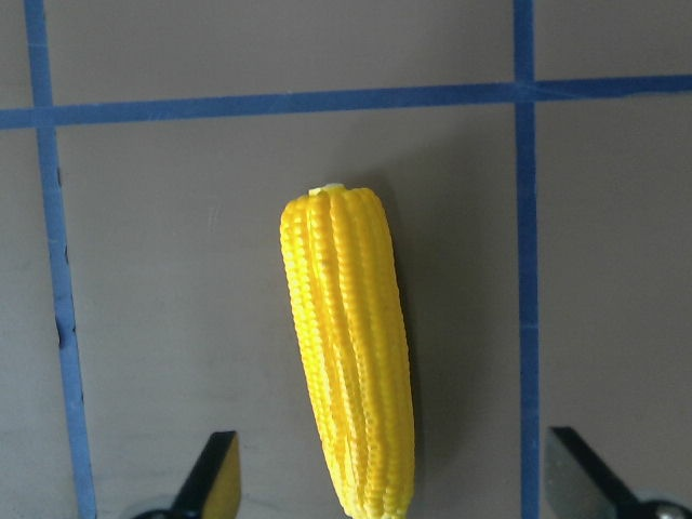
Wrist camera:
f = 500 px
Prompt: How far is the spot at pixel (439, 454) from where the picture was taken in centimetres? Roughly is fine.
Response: The spot at pixel (439, 454) is at a depth of 27 centimeters.

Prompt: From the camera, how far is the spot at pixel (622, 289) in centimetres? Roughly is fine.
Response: The camera sees the spot at pixel (622, 289) at a depth of 26 centimeters.

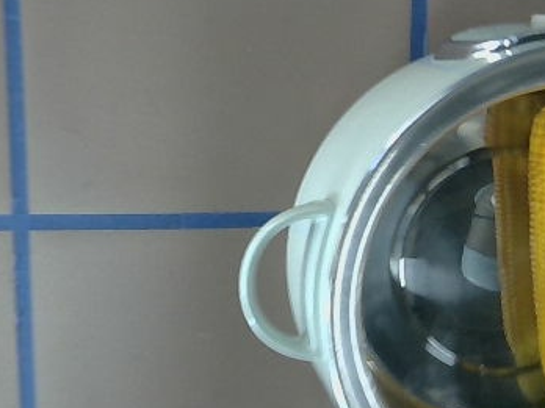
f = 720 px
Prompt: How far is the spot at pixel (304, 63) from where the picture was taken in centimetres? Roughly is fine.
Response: The spot at pixel (304, 63) is at a depth of 45 centimeters.

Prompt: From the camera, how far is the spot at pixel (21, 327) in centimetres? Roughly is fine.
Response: The camera sees the spot at pixel (21, 327) at a depth of 46 centimeters.

